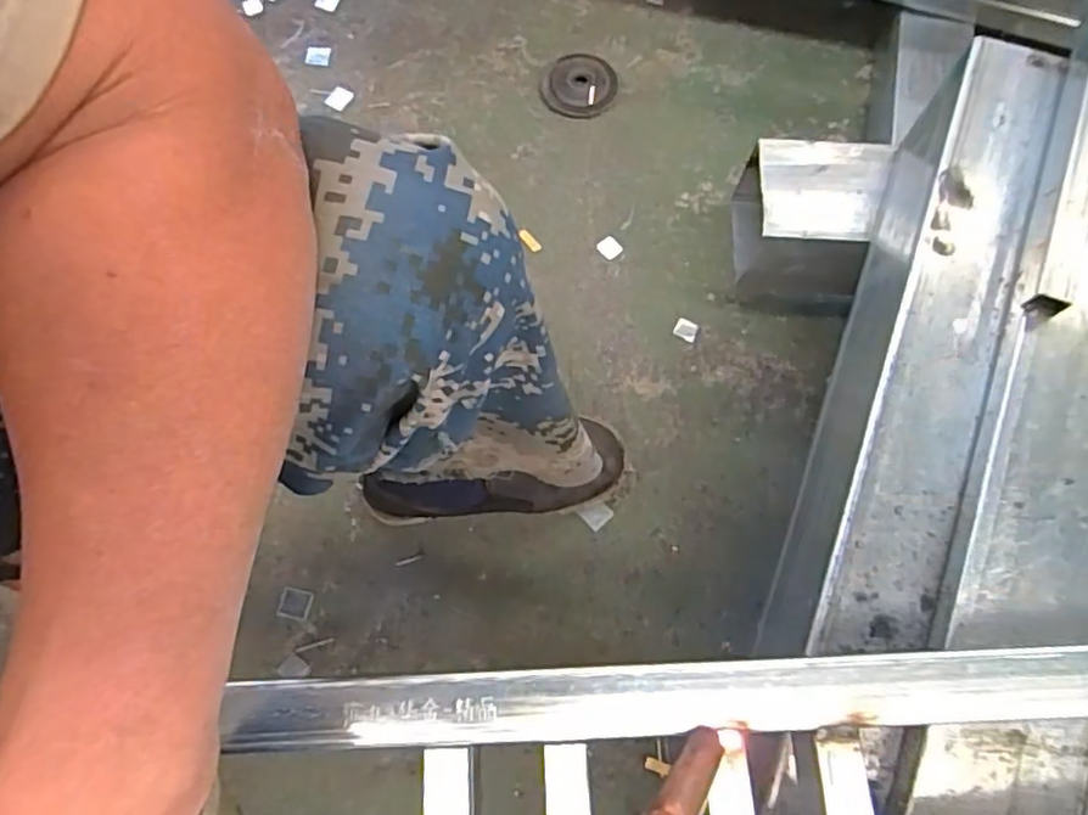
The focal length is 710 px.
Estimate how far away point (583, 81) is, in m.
0.852
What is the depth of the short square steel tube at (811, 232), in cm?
64.3
